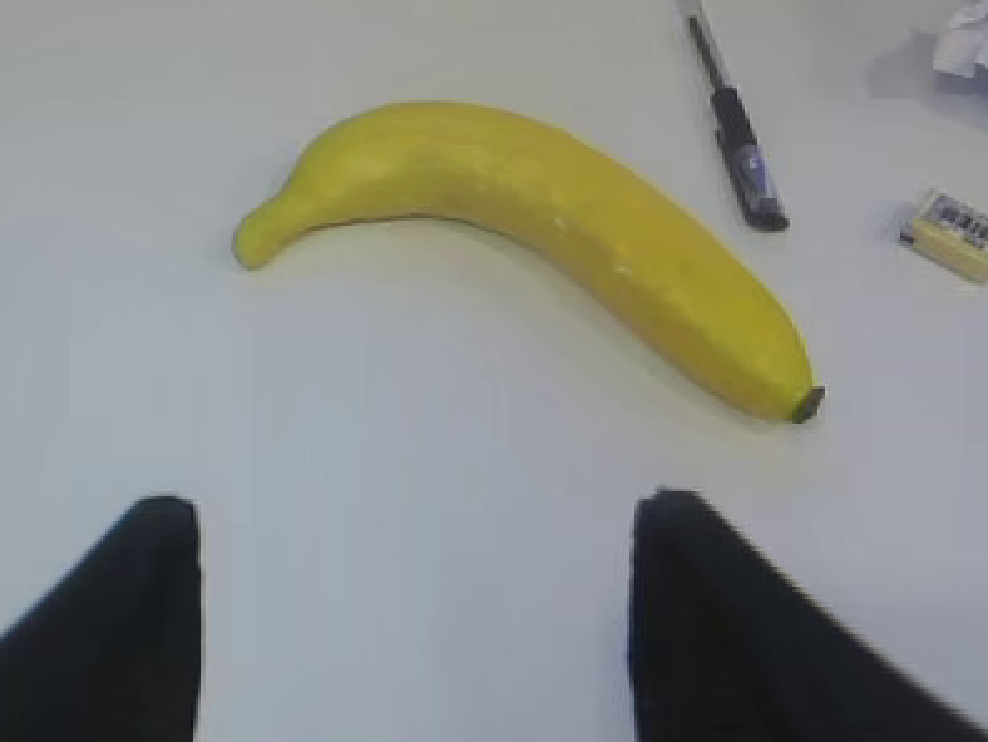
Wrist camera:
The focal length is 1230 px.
Along the approach axis only, how far from the fingertips to the yellow eraser at (961, 234)? Reply in plain English. 302 millimetres along the approach axis.
How far must the jaws travel forward to reach the level of the yellow banana at (555, 224)? Reply in plain English. It's 284 millimetres.
Lateral shift needed to align the end effector with the yellow banana at (555, 224)? Reply in plain English. Something like 50 millimetres right.
Do you need to move left to be aligned with the yellow eraser at (961, 234)? (yes/no) No
